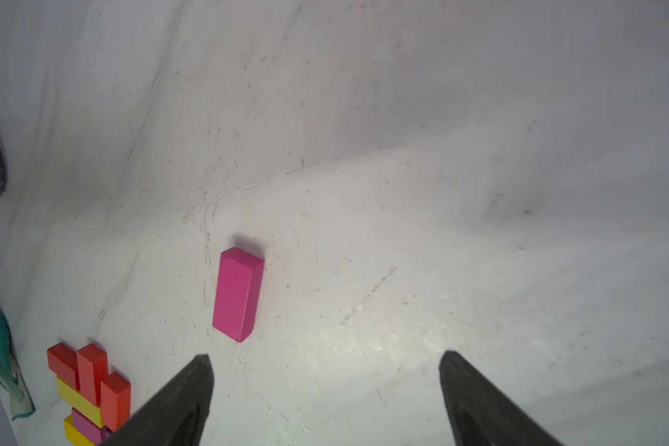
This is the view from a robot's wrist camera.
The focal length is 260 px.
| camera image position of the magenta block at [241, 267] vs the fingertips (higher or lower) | higher |
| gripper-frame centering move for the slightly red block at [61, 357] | left: 12.8 inches and down: 7.8 inches |
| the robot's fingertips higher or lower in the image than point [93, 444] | higher |
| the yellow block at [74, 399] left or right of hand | left |
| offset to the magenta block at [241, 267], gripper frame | left: 2.3 inches, down: 0.8 inches and forward: 3.4 inches |
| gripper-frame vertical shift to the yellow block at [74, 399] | down: 9.6 inches |
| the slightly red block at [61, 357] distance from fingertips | 16.2 inches |
